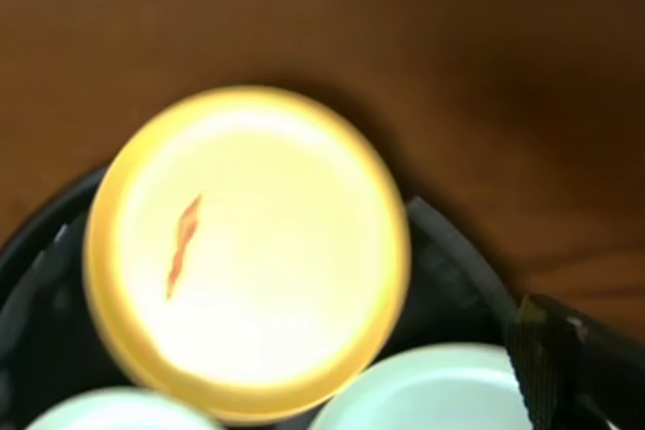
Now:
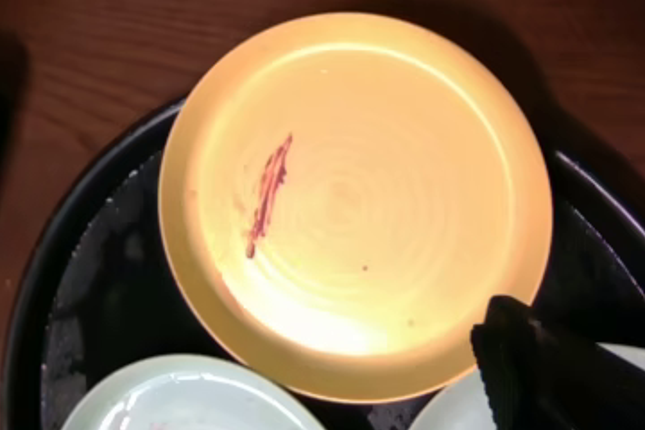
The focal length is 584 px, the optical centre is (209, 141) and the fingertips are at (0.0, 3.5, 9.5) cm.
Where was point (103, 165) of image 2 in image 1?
[34, 225]
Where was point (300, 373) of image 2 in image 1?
[217, 396]
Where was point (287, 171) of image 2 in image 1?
[199, 223]
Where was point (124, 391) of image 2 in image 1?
out of view
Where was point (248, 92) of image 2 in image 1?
[165, 156]
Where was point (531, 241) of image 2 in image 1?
[393, 271]
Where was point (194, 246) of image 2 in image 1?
[118, 290]
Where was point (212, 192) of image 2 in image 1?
[134, 243]
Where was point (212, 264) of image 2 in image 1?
[134, 305]
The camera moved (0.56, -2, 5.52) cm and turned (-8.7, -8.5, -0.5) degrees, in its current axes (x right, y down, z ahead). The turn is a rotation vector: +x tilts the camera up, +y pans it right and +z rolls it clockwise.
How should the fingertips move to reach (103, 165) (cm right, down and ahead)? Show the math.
Match in image 1: (34, 225)
Lens distortion: small
Corrected for the turn = (34, 225) rotated by (8.7, 8.5, 0.5) degrees = (126, 133)
Disparity in y = 133 − 165 = -32 px
Pixels from centre = 133 − 141 = -8 px
Depth = (focal length × move down − pixels from centre × move ahead) ÷ disparity = (584 × (-2) − (-8) × 5.52) ÷ (-32) = (-1168 − (-44.16)) ÷ (-32) = -1123.84 ÷ (-32) = 35.1 cm
Right of the camera = (x − centre x) × depth ÷ focal length = (103 − 209) × 35.1 ÷ 584 = -6.4 cm
Down from the camera = (y − centre y) × depth ÷ focal length = (165 − 141) × 35.1 ÷ 584 = 1.4 cm
Offset = (right, down, depth) − fingertips = (-6.4, 1.4, 35.1) − (0.0, 3.5, 9.5) = (-6.4, -2.1, 25.6) cm
Is that point where the fingertips would close? no
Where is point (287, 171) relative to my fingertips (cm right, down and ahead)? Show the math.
Match in image 1: (199, 223)
Lens distortion: small
Corrected for the turn = (199, 223) rotated by (8.7, 8.5, 0.5) degrees = (286, 134)
Disparity in y = 134 − 171 = -37 px
Pixels from centre = 134 − 141 = -7 px
Depth = (focal length × move down − pixels from centre × move ahead) ÷ disparity = (584 × (-2) − (-7) × 5.52) ÷ (-37) = (-1168 − (-38.64)) ÷ (-37) = -1129.36 ÷ (-37) = 30.5 cm
Right of the camera = (x − centre x) × depth ÷ focal length = (287 − 209) × 30.5 ÷ 584 = 4.1 cm
Down from the camera = (y − centre y) × depth ÷ focal length = (171 − 141) × 30.5 ÷ 584 = 1.6 cm
Offset = (right, down, depth) − fingertips = (4.1, 1.6, 30.5) − (0.0, 3.5, 9.5) = (4.1, -1.9, 21.0) cm
Is that point where the fingertips would close? no
